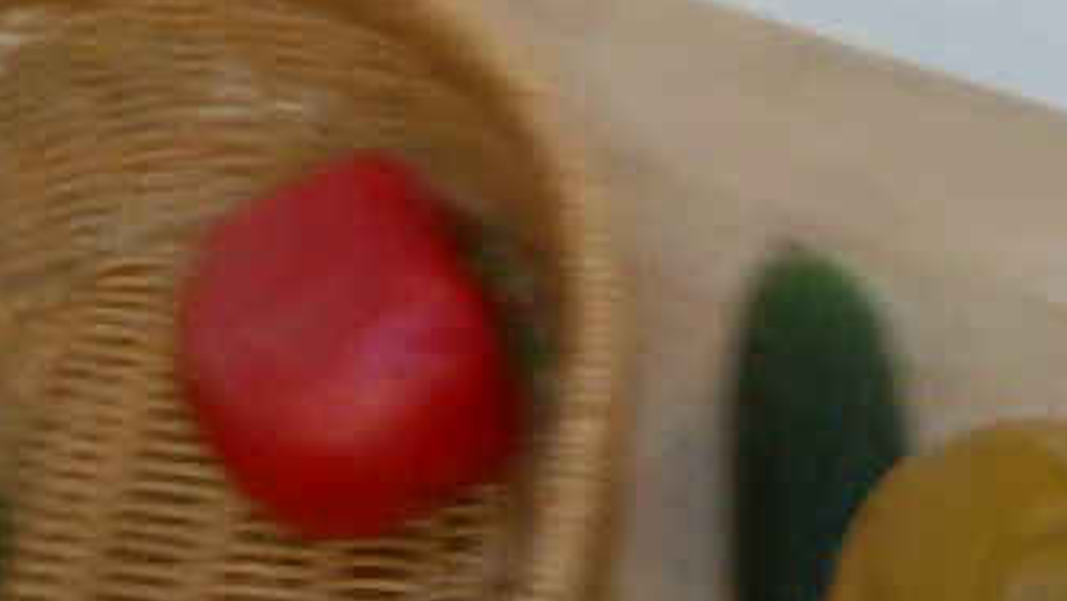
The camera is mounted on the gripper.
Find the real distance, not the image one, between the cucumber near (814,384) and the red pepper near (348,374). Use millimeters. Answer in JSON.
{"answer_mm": 90}
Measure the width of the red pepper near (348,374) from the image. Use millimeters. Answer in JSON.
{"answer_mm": 60}
